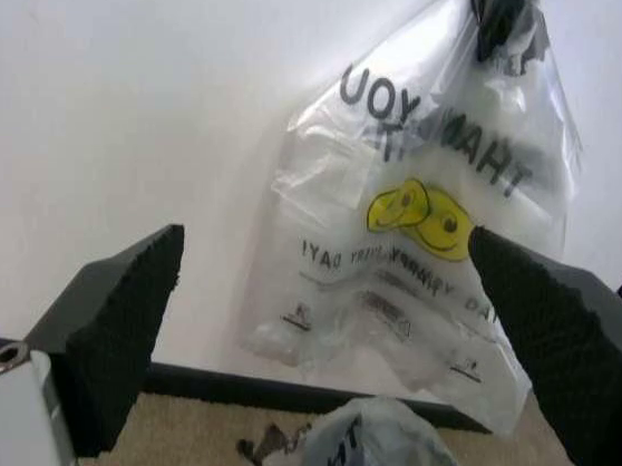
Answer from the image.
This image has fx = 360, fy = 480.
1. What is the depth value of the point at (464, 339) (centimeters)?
46.8 centimeters.
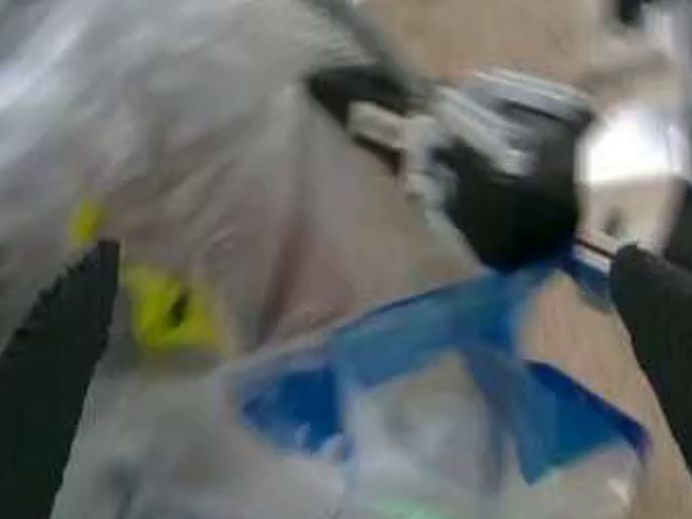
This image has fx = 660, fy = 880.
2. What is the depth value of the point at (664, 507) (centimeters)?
64.3 centimeters.
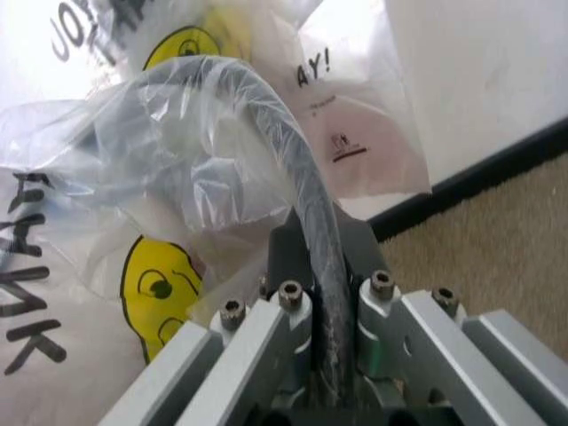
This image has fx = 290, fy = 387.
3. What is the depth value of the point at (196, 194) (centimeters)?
16.0 centimeters.
